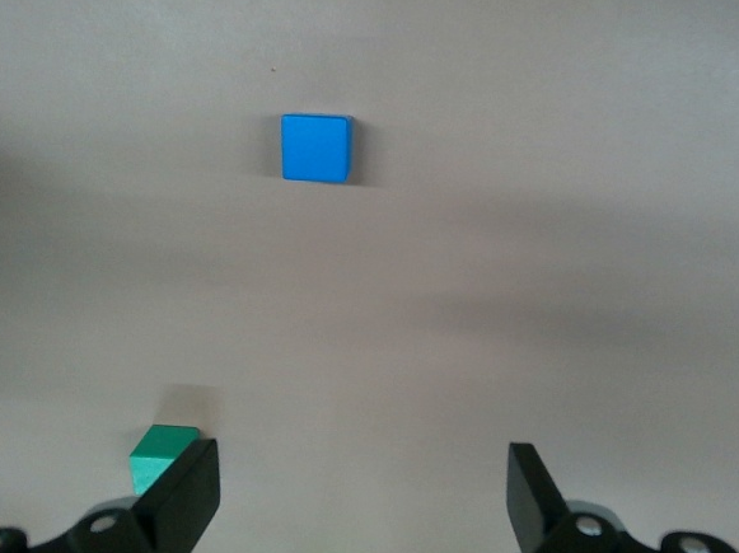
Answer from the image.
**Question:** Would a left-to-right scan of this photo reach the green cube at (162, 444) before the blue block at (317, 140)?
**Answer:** yes

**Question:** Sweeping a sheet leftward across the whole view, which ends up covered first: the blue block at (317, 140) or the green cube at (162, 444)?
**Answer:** the blue block

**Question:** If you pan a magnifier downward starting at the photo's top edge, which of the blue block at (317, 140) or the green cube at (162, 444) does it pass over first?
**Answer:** the blue block

